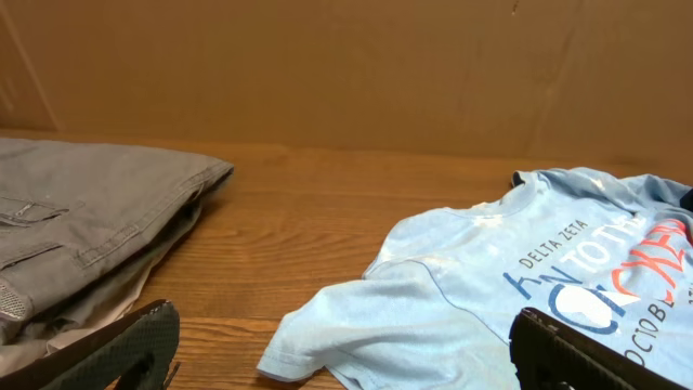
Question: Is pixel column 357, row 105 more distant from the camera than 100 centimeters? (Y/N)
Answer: N

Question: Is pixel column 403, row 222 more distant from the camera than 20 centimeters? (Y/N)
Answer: Y

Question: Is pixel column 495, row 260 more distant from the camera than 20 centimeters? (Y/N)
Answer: Y

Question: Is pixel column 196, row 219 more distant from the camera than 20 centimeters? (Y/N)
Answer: Y

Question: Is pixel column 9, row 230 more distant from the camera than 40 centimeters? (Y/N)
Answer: N

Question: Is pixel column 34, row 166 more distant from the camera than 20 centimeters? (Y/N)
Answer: Y

